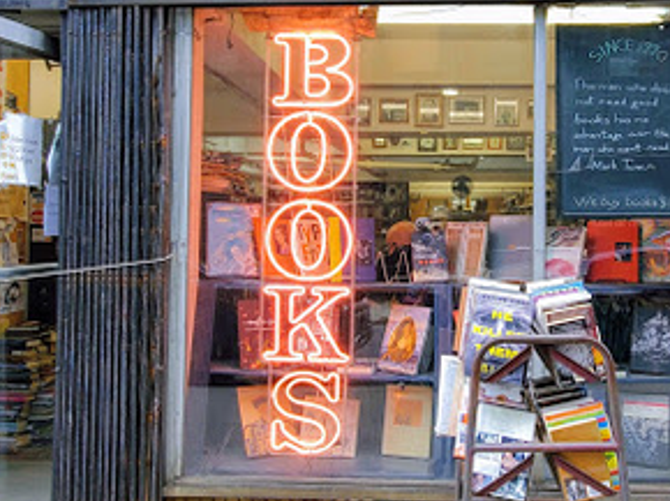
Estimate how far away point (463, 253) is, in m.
4.730
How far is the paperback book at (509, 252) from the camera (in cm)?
462.9
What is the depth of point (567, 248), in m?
4.523
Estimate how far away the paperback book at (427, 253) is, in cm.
475.8
